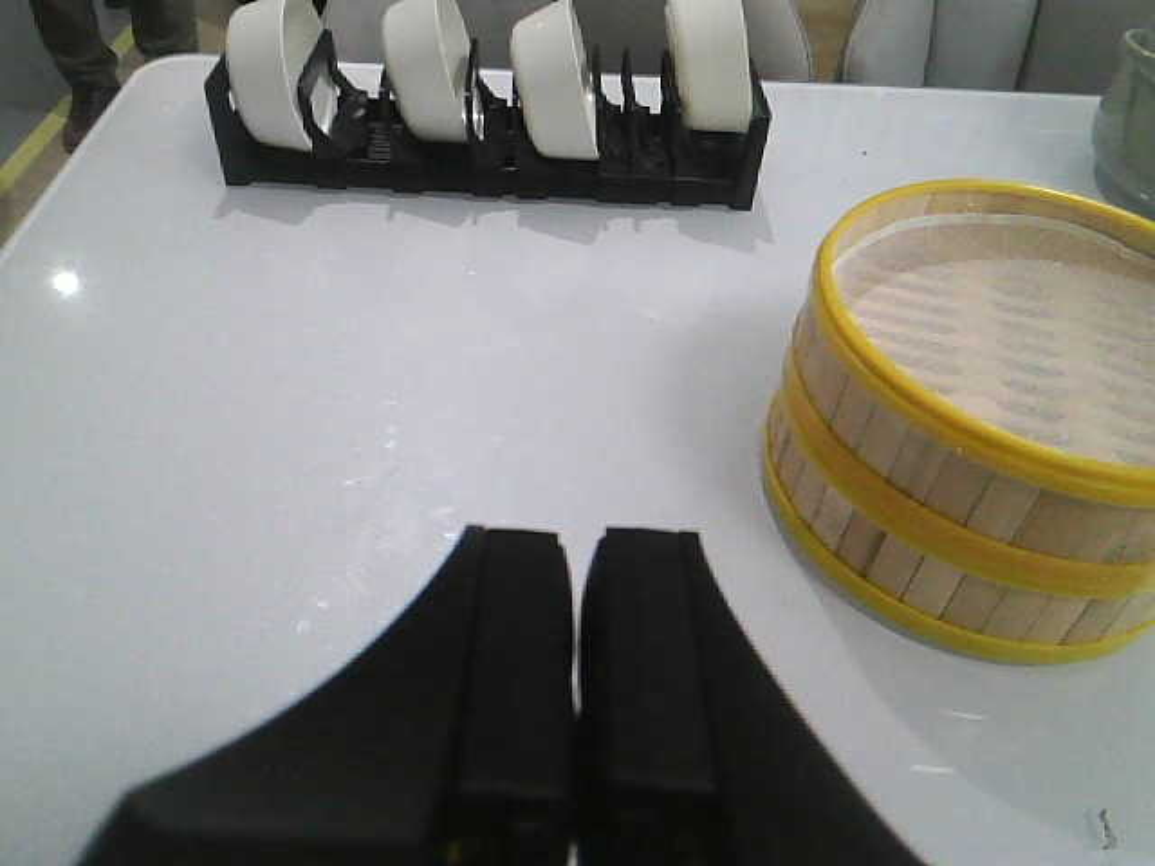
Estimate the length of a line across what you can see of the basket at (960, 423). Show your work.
Real size ≈ 23.1 cm
Opposite edges: (959, 181), (959, 648)
Apparent size = 648 - 181 = 467 px
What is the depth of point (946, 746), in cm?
38.6
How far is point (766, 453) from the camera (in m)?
0.485
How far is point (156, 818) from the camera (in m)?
0.061
